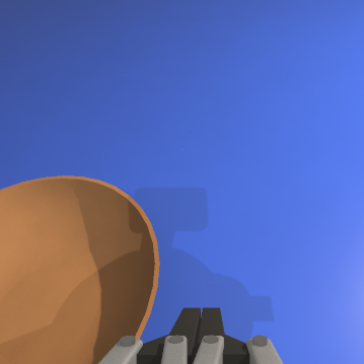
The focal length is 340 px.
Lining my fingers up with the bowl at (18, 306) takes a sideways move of 143 mm to the left.
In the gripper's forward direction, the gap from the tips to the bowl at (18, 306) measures 107 mm.
